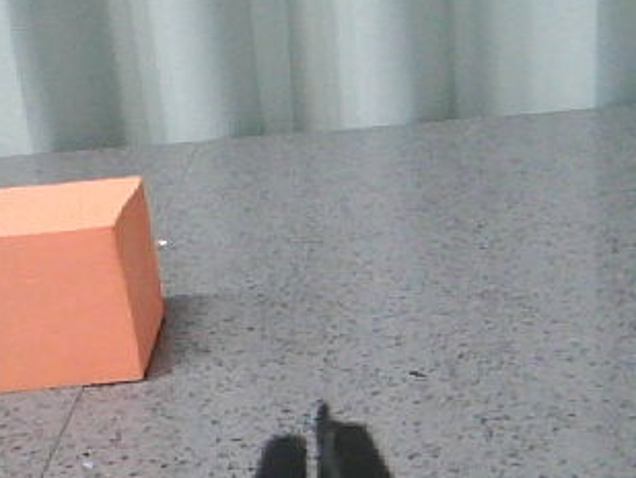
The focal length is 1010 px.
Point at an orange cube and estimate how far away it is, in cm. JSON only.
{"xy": [62, 283], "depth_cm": 36.7}
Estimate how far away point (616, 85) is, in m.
0.718
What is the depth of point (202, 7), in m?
0.688
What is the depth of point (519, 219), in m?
0.502
